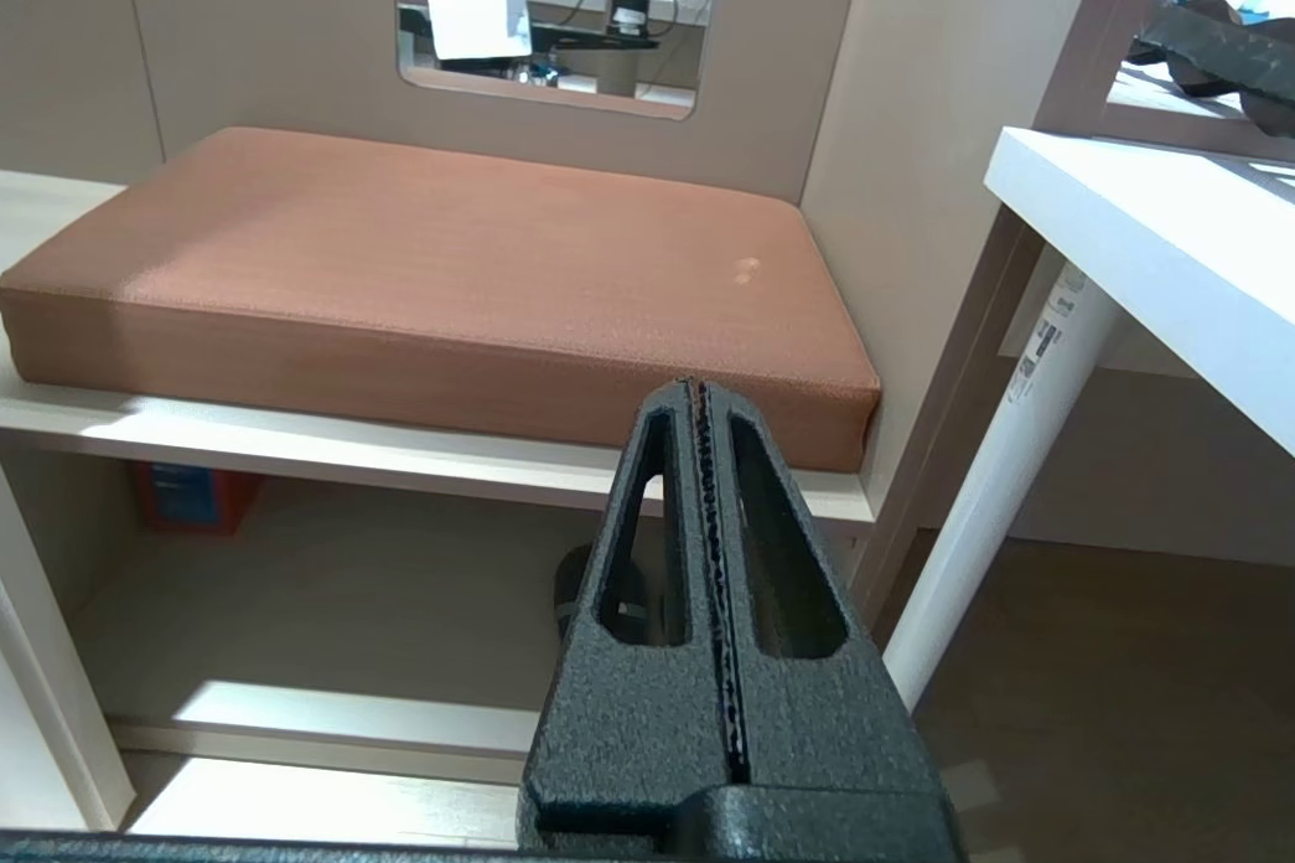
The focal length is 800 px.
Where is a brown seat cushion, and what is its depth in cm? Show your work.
Position in the image: (417, 259)
Edges: (47, 240), (867, 352)
Apparent size = √((867 - 47)² + (352 - 240)²) = 828 px
True size ≈ 65.5 cm
Distance = focal length · true size / apparent size = 800 · 65.5 / 828 = 63.3 cm
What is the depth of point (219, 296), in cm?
58.3
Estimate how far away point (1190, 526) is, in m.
1.29
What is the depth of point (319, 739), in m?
0.80
